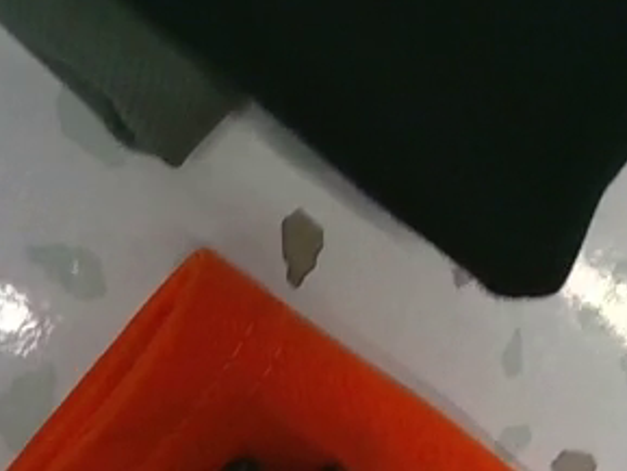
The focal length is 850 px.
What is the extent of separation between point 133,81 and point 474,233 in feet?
0.175

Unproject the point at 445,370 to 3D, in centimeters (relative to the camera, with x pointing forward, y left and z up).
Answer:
(14.8, -2.4, -2.4)

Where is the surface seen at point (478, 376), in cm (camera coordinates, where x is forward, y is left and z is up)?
(14.9, -3.0, -2.5)

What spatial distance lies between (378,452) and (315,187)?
4.7 cm

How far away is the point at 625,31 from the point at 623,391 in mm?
74

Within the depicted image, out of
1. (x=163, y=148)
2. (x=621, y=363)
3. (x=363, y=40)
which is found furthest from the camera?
(x=621, y=363)

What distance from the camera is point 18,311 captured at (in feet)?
0.461

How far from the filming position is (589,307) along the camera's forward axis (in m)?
0.149

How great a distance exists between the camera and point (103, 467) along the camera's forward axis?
0.141 meters

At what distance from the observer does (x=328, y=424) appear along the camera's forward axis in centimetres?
14.3

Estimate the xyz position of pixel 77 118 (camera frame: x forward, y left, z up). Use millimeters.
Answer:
(137, 37, 18)

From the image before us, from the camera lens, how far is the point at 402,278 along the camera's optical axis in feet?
0.477

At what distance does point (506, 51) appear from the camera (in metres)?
0.102

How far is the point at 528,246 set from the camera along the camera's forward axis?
0.107 m

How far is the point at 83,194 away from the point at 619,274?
9.3 cm

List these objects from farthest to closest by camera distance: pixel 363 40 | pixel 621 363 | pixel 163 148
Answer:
pixel 621 363 → pixel 163 148 → pixel 363 40

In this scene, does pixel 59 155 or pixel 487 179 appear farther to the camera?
pixel 59 155

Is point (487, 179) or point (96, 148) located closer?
point (487, 179)

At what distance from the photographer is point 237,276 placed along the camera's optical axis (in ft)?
0.463

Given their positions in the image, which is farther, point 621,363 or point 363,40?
point 621,363

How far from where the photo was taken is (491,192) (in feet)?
0.344

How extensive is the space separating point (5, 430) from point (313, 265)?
0.060m
